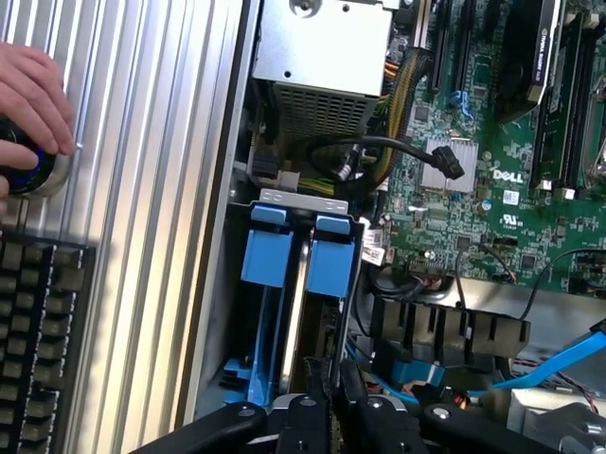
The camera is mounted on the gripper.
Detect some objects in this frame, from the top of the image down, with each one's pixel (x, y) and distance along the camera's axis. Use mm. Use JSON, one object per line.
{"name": "black graphics card", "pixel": [528, 43], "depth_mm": 267}
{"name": "silver heat sink", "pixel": [323, 61], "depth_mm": 179}
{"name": "silver heat sink", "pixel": [466, 152], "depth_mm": 317}
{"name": "black cable connector", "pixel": [446, 162], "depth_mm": 251}
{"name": "green motherboard", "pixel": [527, 225], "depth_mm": 325}
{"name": "black keyboard", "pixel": [44, 284], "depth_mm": 314}
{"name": "blue cable", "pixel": [596, 342], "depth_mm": 206}

